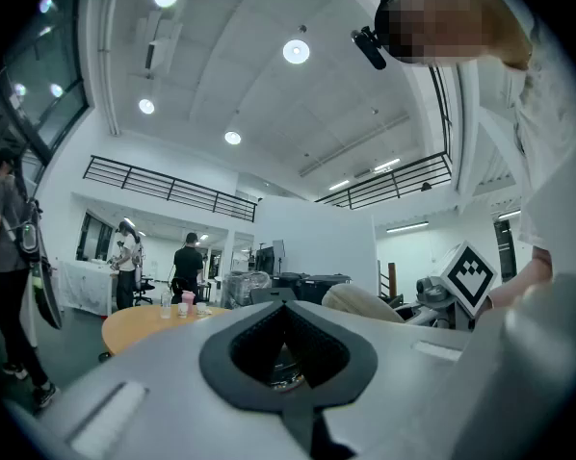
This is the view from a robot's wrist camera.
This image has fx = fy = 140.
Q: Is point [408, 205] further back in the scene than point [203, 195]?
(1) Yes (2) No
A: 2
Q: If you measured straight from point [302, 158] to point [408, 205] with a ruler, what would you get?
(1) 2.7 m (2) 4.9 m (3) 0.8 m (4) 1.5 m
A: 2
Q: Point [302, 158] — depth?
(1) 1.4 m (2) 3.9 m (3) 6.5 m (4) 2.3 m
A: 3
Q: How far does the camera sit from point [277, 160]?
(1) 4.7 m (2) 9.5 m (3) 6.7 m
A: 3
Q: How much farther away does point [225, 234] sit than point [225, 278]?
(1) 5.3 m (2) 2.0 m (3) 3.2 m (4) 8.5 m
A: 3
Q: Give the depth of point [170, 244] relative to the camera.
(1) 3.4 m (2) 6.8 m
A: 2
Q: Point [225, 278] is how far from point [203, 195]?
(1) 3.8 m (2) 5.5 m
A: 1
